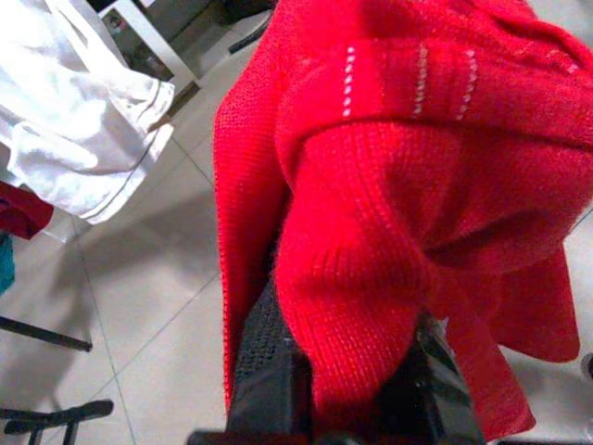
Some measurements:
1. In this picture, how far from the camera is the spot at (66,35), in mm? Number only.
277
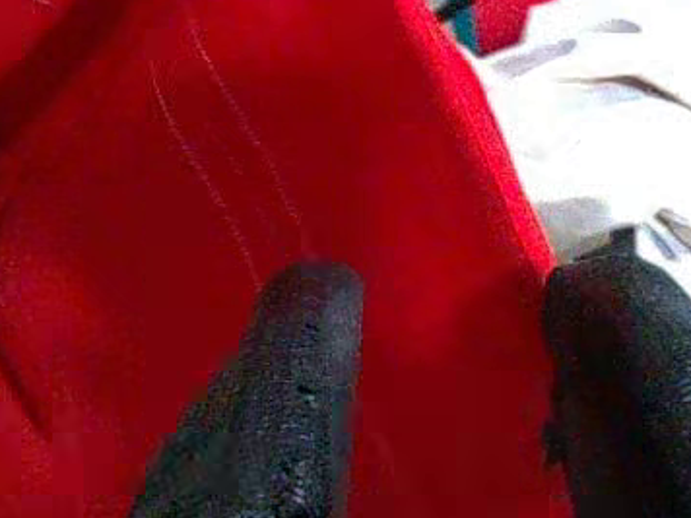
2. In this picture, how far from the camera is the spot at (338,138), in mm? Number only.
121
